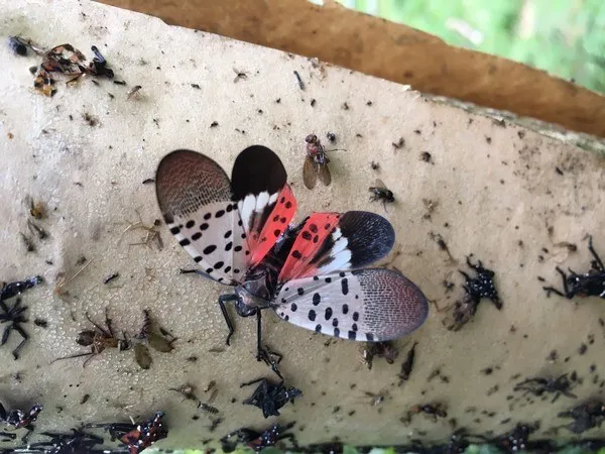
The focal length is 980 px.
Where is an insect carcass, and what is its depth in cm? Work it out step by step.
Location: (284, 250)
Opposite edges: (157, 174), (417, 327)
Span in pixels = sqrt((417 - 157)**2 + (327 - 174)**2) = 302 px
Actual span ~ 3.9 cm
Depth = focal length * actual span / span in pixels = 980 * 3.9 / 302 = 12.7 cm
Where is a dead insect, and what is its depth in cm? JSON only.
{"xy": [68, 67], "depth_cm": 12.8}
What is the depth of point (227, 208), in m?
0.124
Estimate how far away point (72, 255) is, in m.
0.125
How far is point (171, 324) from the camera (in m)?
0.130
